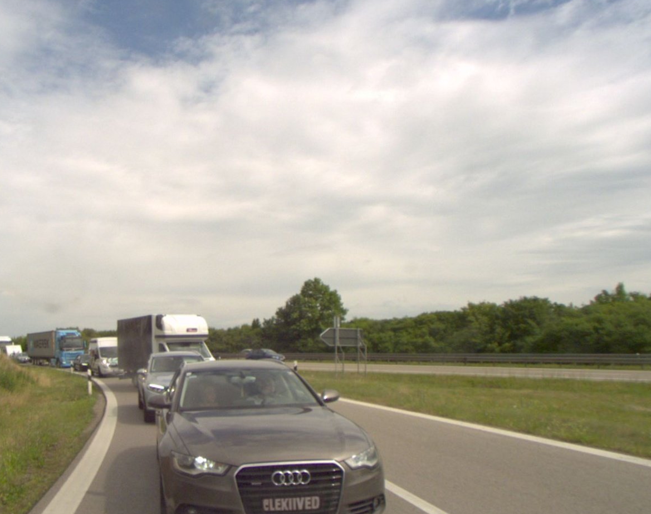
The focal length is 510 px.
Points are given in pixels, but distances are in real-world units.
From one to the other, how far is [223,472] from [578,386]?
23.8 meters

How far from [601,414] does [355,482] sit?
1429 centimetres

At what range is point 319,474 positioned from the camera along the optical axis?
361 centimetres

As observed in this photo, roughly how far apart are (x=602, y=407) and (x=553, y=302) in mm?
48952

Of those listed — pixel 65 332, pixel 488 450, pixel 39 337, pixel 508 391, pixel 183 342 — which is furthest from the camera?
pixel 39 337

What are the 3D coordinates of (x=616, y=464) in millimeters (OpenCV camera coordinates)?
(3785, 2873, 7821)

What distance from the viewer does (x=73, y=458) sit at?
24.0 feet

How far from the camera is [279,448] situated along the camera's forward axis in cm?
386

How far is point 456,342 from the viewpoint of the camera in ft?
202

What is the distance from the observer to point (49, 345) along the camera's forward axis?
4950 centimetres

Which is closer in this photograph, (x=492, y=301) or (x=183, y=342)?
(x=183, y=342)

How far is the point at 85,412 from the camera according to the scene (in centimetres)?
1238

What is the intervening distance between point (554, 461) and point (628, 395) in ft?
51.6

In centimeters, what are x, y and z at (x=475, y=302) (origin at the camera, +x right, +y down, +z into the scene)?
(1659, 589, 6798)

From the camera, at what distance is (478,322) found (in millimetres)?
61231

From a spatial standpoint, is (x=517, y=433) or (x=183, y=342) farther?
(x=183, y=342)

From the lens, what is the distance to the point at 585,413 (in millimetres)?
16153

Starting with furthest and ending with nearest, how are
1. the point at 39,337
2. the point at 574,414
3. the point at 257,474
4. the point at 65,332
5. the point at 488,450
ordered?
1. the point at 39,337
2. the point at 65,332
3. the point at 574,414
4. the point at 488,450
5. the point at 257,474

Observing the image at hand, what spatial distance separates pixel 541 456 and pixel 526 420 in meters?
4.27

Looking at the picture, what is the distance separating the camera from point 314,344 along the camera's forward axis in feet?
248

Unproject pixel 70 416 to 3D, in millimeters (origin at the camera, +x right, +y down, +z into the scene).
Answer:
(-6576, 3992, 11563)

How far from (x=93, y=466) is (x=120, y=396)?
40.5ft

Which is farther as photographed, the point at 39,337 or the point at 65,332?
the point at 39,337
